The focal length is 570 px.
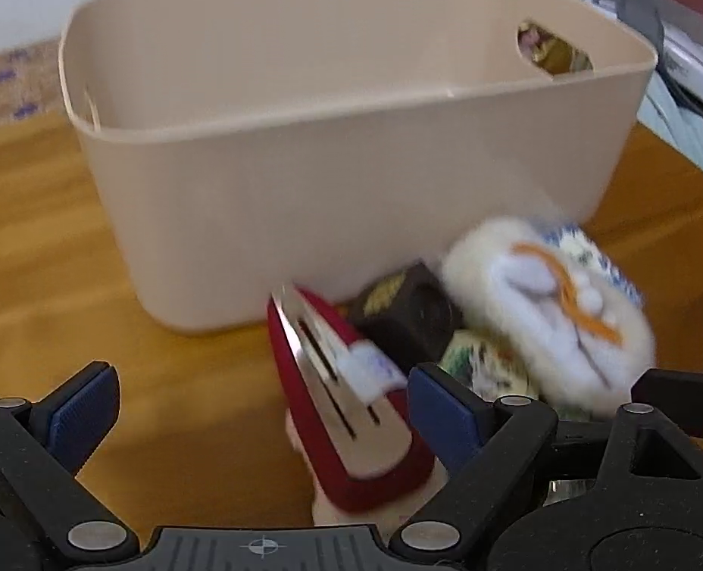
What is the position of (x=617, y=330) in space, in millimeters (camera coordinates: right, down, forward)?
(105, 19, 205)

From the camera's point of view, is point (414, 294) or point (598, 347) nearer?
point (598, 347)

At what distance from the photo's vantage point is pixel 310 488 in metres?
0.21

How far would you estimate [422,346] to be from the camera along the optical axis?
22.1 cm

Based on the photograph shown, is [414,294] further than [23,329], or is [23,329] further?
[23,329]

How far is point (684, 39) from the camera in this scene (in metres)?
0.58

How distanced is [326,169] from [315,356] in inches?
2.79

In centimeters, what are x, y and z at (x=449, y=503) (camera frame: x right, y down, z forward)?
(1.4, 3.0, 7.3)

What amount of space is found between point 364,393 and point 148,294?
106 mm

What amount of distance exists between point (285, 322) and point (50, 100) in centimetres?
34.8

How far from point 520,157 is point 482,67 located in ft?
0.66

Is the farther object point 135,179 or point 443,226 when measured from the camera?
point 443,226

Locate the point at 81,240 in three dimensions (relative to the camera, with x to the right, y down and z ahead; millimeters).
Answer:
(-157, -25, 303)

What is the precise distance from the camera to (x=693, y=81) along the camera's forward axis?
0.55 meters

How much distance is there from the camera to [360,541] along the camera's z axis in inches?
2.52

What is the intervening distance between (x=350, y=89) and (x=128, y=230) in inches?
9.83

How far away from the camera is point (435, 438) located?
0.418ft

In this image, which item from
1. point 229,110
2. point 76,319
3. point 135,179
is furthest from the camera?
point 229,110

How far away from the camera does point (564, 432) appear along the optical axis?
9.6cm

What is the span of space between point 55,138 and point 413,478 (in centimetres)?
36.3

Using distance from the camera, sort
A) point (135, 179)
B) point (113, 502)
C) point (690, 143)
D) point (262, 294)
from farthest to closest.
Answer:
point (690, 143)
point (262, 294)
point (113, 502)
point (135, 179)

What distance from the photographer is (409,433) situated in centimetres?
18.2

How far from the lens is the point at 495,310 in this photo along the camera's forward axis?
0.21 m
